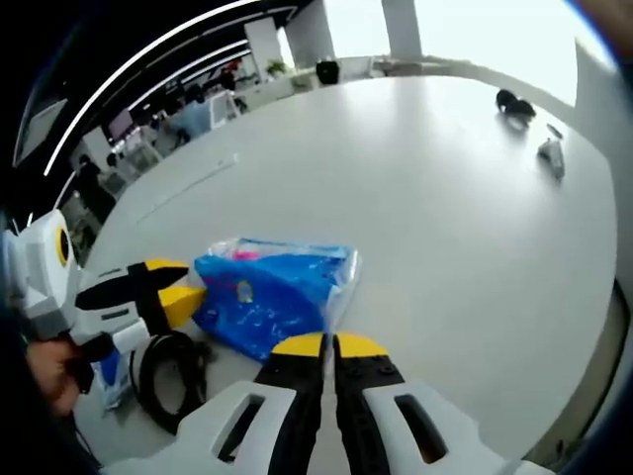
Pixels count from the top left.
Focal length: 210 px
Q1. Camera-to-packet seen at <272, 292> range? Answer in a sentence.
A1. The z-distance from the camera to the packet seen at <272, 292> is 14cm.

Q2. how far away is the point at <375, 261> from the camera in this shot
Answer in a sentence.
A2. The distance between the lens and the point at <375, 261> is 17cm.

Q3. whether the point at <375, 242> is farther from the viewer than the point at <240, 285>
Yes or no?
A3. yes

Q4. Need depth of the point at <405, 330> from the camera. Answer in a sentence.
A4. The point at <405, 330> is at a depth of 13cm.

Q5. does the point at <454, 337> sit further than 6cm away from the lens
Yes or no?
A5. yes

Q6. The point at <454, 337> is how far from the packet seen at <272, 292>? Answer in a sentence.
A6. The packet seen at <272, 292> and the point at <454, 337> are 14cm apart.

Q7. Roughly how far is the point at <213, 353> from the point at <240, 285> in the actual scene? Answer in a sentence.
A7. The point at <213, 353> and the point at <240, 285> are 7cm apart.

Q8. the point at <213, 353> or the point at <255, 91> nearer to camera
Answer in a sentence.
A8. Comparing how far the point at <213, 353> and the point at <255, 91> are from the camera, the nearer is the point at <213, 353>.

